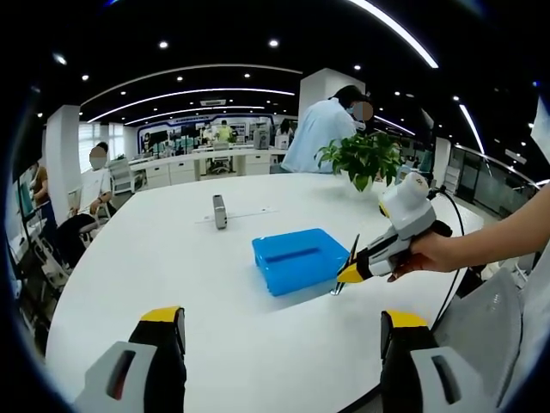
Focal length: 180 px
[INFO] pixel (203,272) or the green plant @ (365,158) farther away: The green plant @ (365,158)
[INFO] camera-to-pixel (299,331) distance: 23.7 cm
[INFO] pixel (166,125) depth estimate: 420.5 cm
